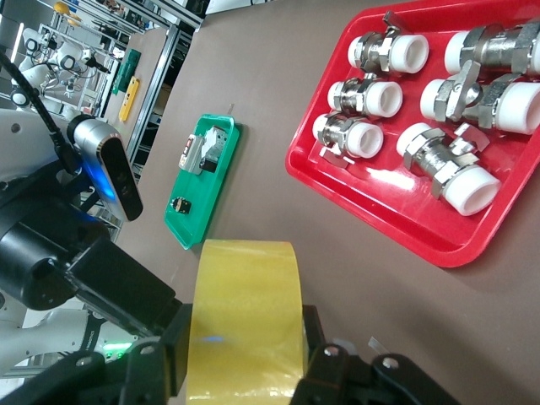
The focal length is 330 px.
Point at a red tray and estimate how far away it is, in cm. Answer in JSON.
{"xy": [375, 189], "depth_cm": 40.5}
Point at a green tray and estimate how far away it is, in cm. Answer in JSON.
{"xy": [199, 189], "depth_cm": 87.2}
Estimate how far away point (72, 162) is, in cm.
25.9
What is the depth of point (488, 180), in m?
0.271
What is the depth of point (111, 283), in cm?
23.0
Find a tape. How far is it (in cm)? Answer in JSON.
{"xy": [246, 337], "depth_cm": 13.6}
